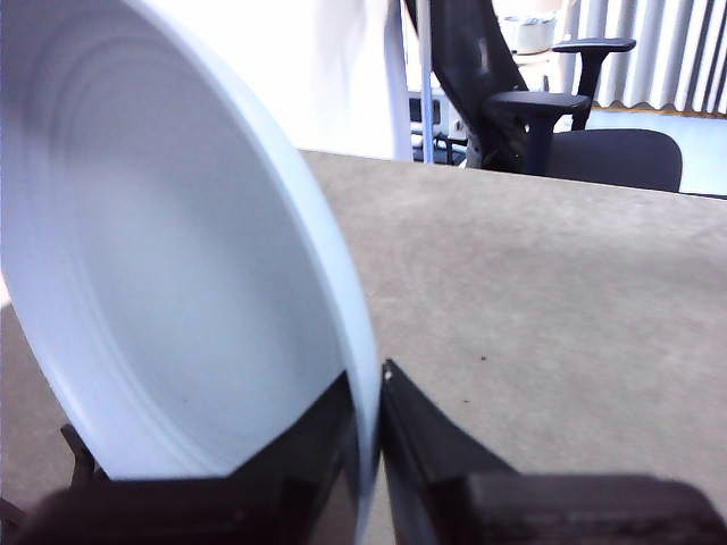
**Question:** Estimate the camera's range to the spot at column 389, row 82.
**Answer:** Approximately 133.8 cm

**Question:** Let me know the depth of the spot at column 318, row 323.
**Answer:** Approximately 13.6 cm

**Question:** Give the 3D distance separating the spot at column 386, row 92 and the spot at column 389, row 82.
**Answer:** Approximately 2.8 cm

